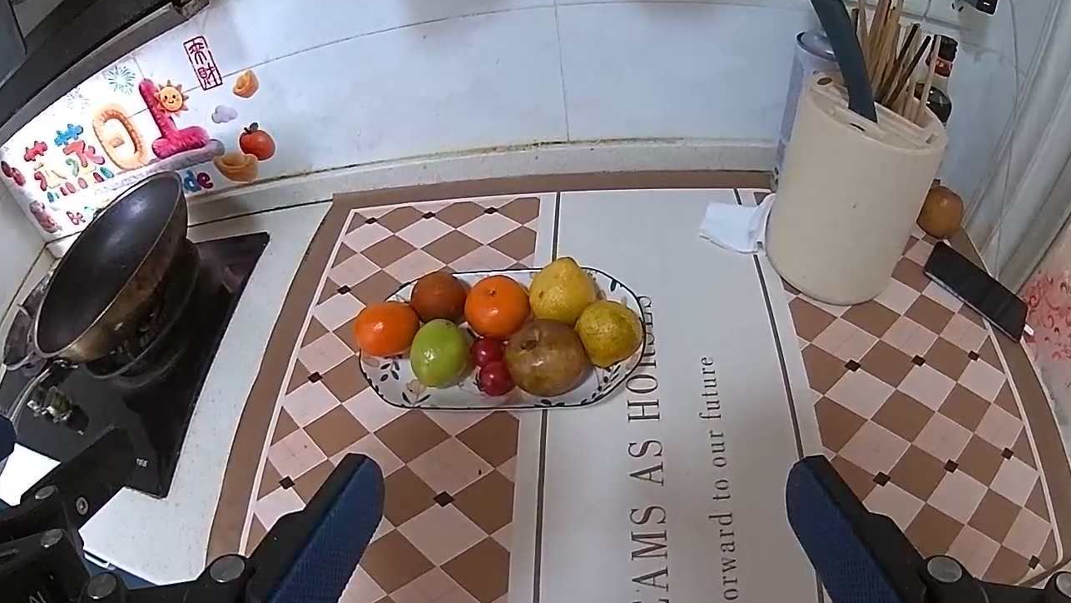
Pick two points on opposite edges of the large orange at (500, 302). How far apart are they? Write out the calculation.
Real span ≈ 6.0 cm
Edges: (473, 330), (519, 284)
Span in pixels = √((519 - 473)² + (330 - 284)²) = 65 px
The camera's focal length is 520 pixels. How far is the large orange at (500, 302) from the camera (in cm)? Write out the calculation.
Depth = focal length × real span / span in pixels = 520 × 6.0 / 65 = 48.0 cm
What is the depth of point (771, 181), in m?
0.625
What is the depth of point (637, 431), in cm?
43.4
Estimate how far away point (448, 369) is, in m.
0.438
